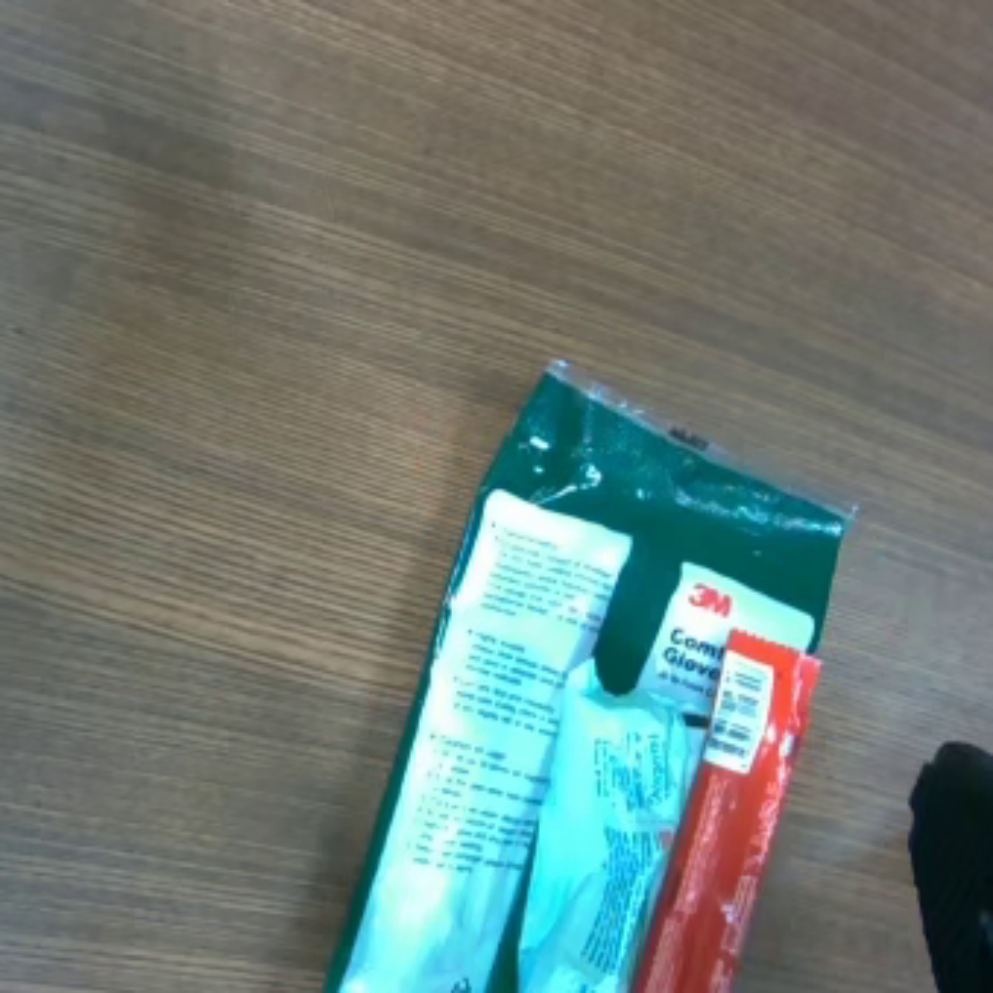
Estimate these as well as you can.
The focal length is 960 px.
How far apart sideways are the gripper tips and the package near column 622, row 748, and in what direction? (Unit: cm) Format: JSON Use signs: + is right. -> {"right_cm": 6.2}
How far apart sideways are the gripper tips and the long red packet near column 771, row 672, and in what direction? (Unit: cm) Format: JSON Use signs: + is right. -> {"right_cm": 12.0}
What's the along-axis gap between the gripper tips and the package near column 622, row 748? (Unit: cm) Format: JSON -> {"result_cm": 15.4}
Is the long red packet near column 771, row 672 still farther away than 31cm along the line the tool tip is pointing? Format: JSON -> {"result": false}
